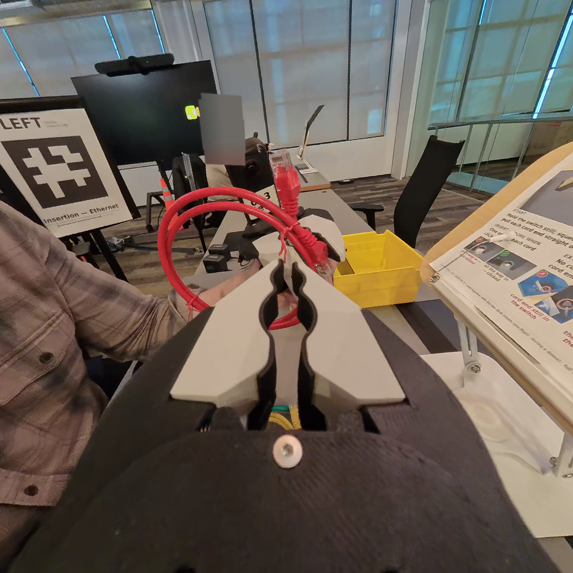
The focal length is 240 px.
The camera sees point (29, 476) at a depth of 10.7 in.
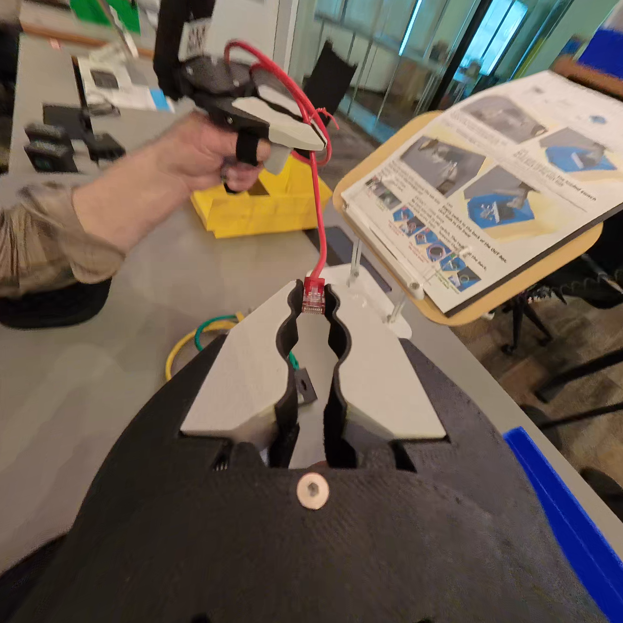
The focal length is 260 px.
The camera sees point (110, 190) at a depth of 12.0 in.
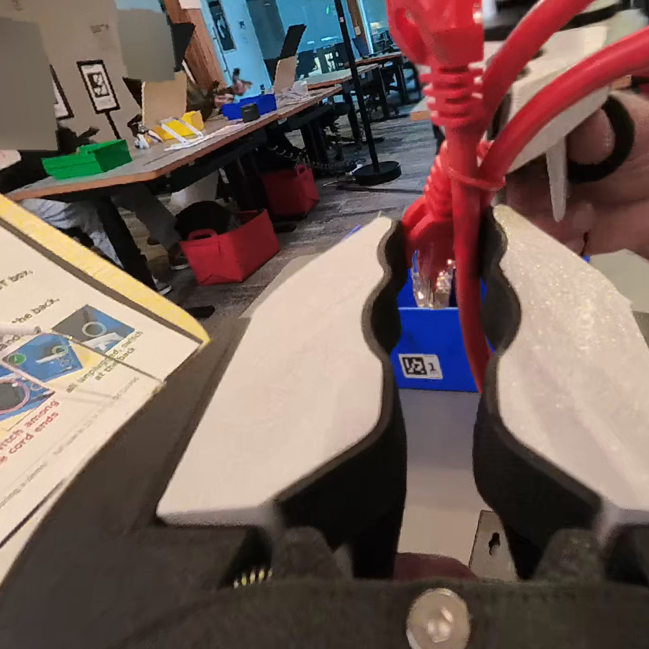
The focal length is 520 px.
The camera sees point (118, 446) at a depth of 3.2 in.
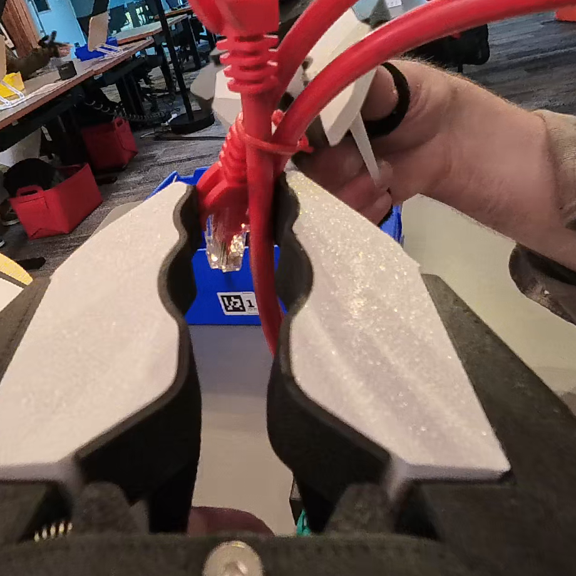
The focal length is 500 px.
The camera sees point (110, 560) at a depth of 2.1 in.
